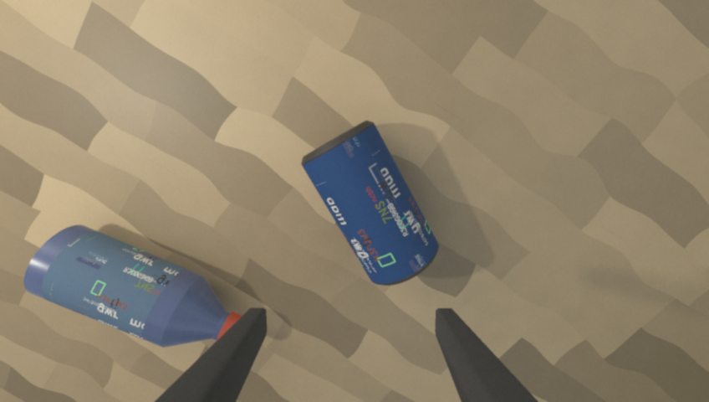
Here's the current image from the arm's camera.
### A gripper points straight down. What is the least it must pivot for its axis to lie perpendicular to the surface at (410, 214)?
About 51 degrees.

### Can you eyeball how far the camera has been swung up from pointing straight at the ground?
About 15 degrees.

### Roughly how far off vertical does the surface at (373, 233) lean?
About 81 degrees.

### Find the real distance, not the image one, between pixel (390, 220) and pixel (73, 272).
About 0.26m.

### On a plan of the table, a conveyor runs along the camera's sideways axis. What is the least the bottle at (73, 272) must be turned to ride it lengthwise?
About 24 degrees.

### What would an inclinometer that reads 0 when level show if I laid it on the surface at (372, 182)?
About 23 degrees.

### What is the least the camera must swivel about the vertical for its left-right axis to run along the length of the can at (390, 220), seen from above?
About 61 degrees.

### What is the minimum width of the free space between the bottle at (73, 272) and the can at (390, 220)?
About 0.13m.

